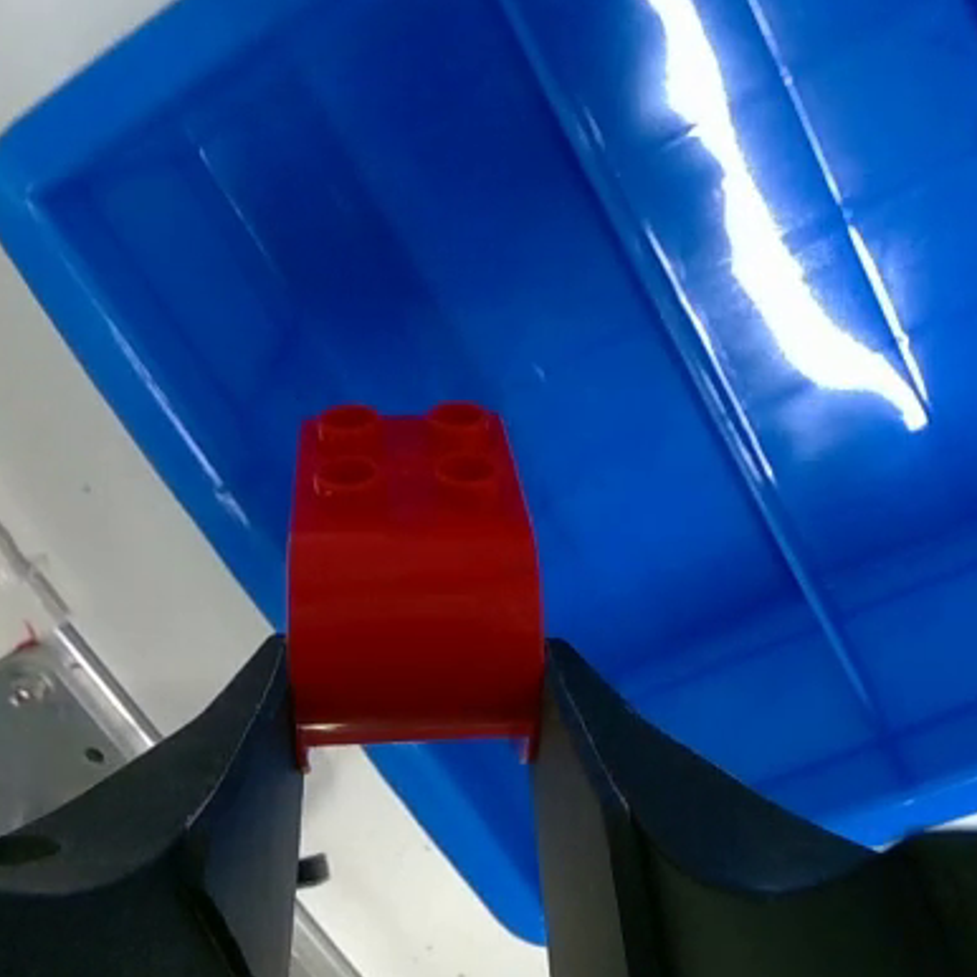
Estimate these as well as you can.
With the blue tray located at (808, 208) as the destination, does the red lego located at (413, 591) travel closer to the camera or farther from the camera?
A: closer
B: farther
B
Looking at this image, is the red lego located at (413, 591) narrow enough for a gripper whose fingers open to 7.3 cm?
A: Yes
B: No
A
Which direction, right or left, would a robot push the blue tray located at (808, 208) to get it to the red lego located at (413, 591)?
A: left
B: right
A
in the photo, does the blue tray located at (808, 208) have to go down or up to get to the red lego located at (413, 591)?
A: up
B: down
B
